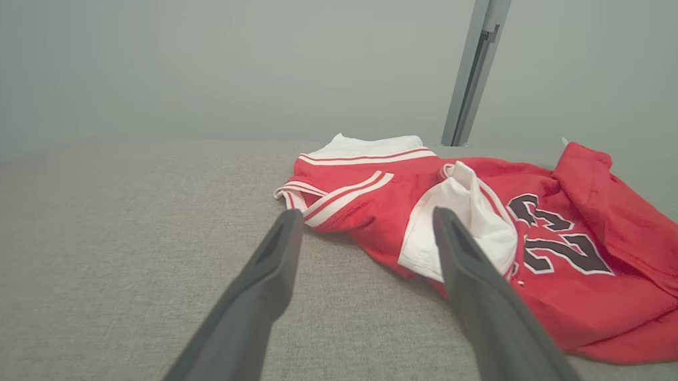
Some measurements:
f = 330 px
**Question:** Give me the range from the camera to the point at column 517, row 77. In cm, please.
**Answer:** 68.0 cm.

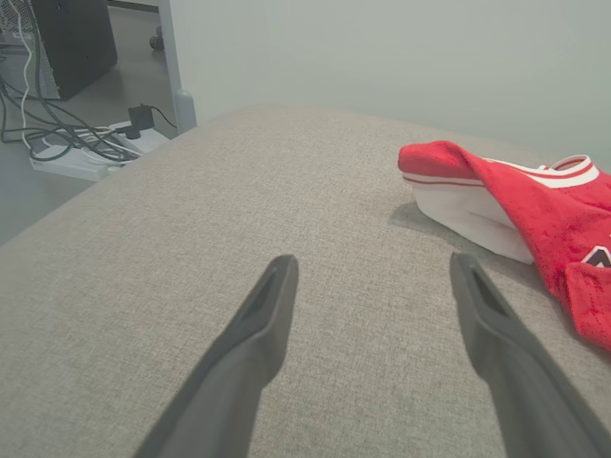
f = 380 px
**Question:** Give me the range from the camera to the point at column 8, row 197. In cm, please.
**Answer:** 100.5 cm.

